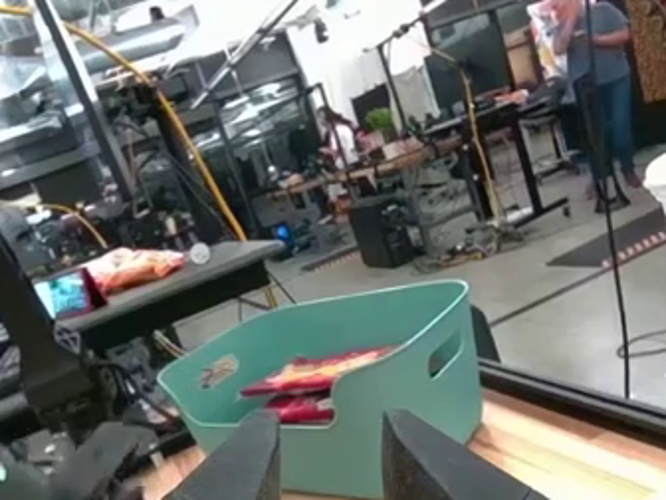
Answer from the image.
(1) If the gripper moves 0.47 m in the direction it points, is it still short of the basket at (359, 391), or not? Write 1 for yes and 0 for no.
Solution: 0
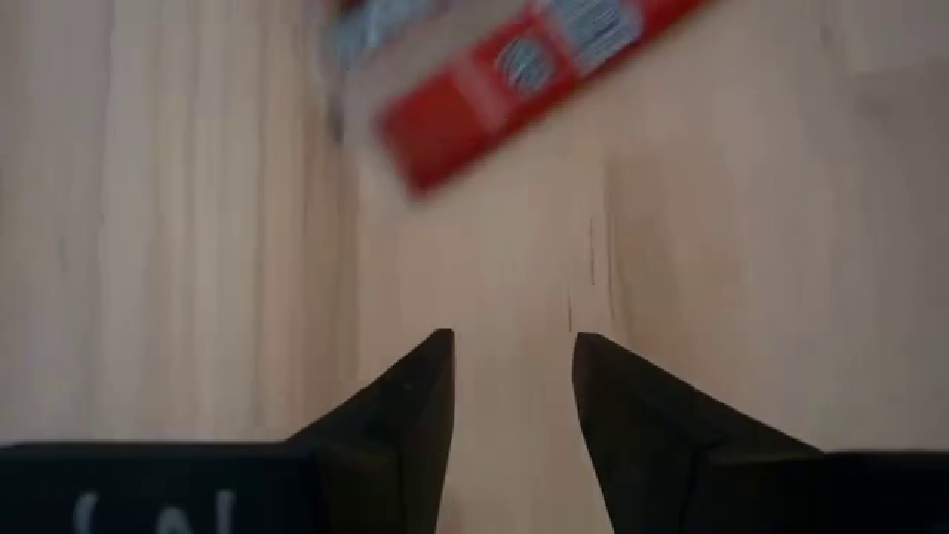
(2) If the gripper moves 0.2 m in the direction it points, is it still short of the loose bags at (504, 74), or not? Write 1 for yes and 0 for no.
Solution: 0
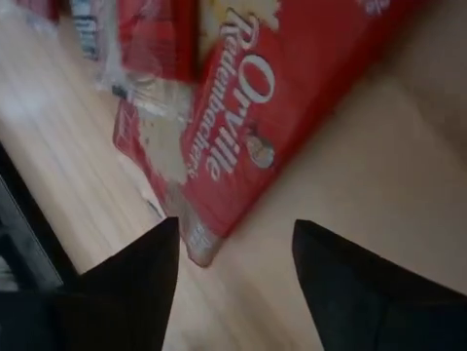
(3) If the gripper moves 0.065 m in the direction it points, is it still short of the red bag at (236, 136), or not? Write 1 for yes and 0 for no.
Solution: 0
